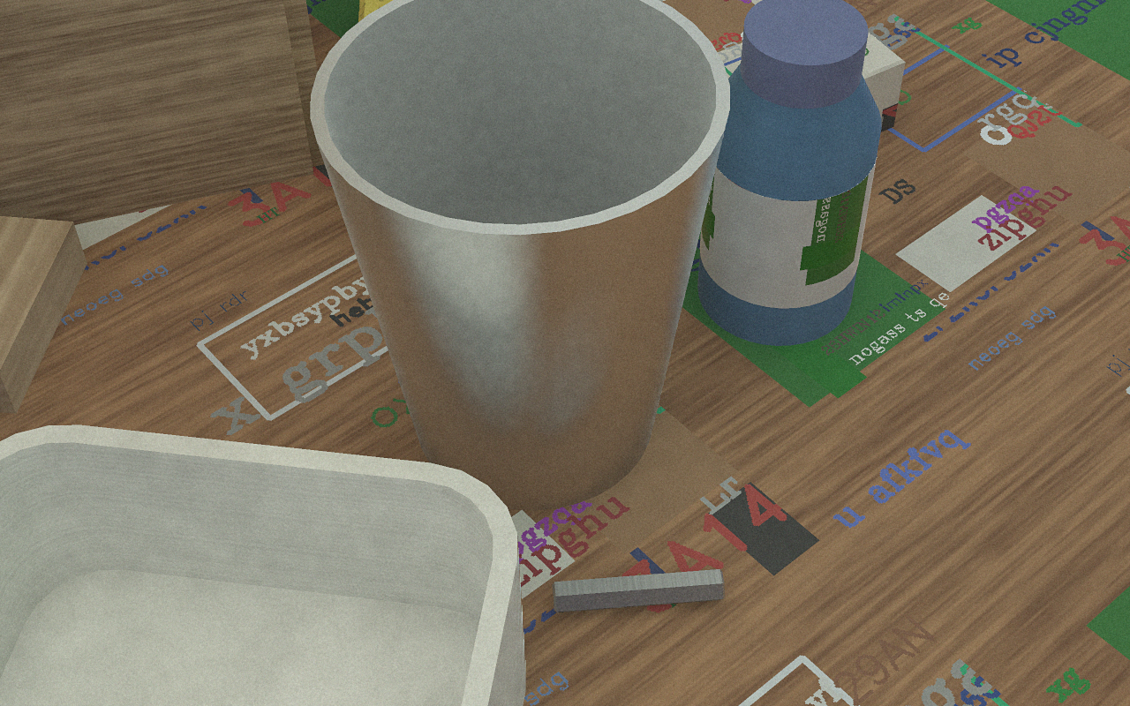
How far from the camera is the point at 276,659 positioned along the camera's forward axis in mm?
363

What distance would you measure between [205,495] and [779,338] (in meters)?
0.16

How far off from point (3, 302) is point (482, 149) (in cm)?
14.0

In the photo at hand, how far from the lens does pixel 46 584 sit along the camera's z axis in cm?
37.4

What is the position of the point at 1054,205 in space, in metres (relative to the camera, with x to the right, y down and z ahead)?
(0.147, -0.044, 0.468)

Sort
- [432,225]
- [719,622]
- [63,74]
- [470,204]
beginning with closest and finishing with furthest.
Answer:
[432,225], [719,622], [470,204], [63,74]

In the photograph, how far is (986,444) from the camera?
407 mm

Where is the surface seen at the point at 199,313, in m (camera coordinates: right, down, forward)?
(-0.104, -0.011, 0.443)

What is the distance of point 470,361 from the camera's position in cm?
34.4

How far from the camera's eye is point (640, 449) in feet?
1.31

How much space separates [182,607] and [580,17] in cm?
16.9

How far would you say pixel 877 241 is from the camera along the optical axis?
459 millimetres

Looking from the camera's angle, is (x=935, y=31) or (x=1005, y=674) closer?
(x=1005, y=674)

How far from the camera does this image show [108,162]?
456 millimetres

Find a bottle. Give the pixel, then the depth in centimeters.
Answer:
[791, 176], 38.6 centimeters

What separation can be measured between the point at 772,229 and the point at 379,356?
11.4 cm

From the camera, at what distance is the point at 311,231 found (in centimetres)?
46.5

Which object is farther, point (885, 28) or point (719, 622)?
point (885, 28)
